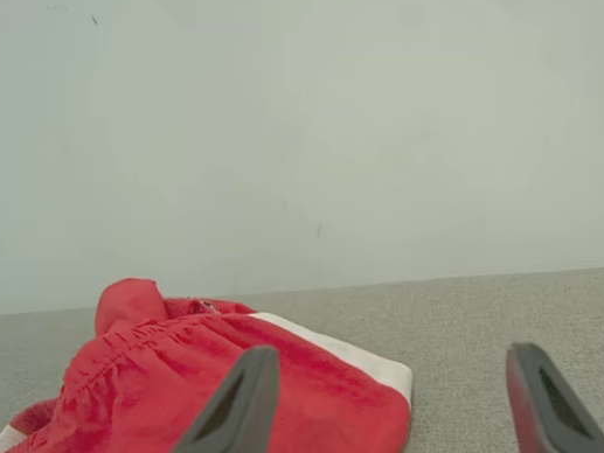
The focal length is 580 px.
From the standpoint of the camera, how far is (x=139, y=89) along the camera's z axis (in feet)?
2.23

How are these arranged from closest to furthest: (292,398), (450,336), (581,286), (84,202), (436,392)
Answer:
(292,398)
(436,392)
(450,336)
(581,286)
(84,202)

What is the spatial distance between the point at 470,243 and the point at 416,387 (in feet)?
1.15

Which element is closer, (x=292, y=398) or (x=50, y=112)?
(x=292, y=398)

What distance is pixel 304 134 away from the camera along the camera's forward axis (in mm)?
649

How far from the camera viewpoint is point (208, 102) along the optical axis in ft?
2.19

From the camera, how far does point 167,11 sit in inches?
25.55

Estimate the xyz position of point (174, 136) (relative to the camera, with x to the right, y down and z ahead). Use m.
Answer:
(-0.131, -0.093, 0.686)

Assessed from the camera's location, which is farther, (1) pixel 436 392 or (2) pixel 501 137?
(2) pixel 501 137

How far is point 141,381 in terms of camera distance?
0.816ft

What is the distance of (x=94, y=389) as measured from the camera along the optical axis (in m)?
0.25

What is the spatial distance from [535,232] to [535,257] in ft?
0.09

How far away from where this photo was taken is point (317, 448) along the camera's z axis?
23.6 cm

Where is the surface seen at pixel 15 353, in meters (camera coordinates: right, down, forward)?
(-0.218, 0.099, 0.476)

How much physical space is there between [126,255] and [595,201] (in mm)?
543

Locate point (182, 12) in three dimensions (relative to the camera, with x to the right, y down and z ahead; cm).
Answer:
(-11.0, -20.4, 64.6)

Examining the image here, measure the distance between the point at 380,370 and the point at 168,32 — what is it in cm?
47.1

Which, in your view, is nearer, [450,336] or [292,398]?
[292,398]

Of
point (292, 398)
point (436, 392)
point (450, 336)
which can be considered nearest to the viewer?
point (292, 398)

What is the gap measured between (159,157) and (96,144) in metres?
0.07

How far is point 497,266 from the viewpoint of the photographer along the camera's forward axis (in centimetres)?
63.3

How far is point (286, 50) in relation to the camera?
63.0cm

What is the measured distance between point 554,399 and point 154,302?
0.25 m
